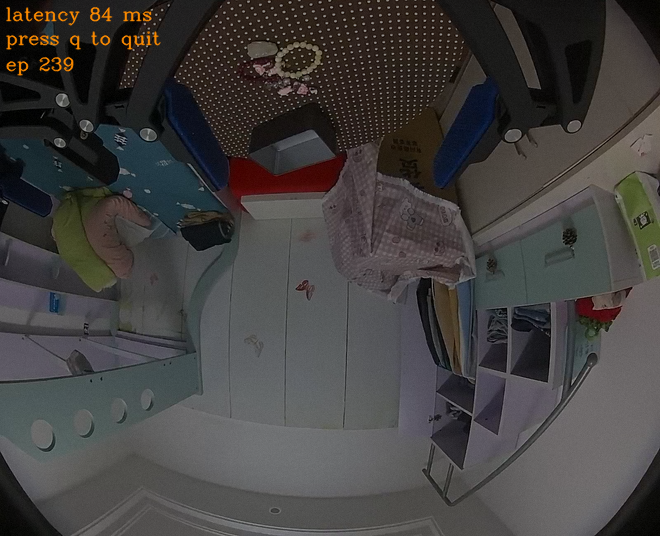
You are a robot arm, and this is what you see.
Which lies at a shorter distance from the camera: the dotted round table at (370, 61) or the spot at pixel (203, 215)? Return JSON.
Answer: {"estimate": "dotted round table at (370, 61)"}
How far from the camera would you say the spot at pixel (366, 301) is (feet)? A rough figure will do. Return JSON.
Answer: {"estimate_ft": 5}
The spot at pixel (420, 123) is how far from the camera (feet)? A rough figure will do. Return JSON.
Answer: {"estimate_ft": 4}
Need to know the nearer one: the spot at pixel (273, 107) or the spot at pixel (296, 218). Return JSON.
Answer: {"estimate": "spot at pixel (273, 107)"}
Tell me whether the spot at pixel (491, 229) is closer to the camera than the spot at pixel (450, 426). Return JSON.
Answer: {"estimate": true}
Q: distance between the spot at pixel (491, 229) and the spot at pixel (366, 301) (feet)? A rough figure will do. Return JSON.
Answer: {"estimate_ft": 3}
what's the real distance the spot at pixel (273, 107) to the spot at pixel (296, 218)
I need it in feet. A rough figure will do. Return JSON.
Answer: {"estimate_ft": 5}
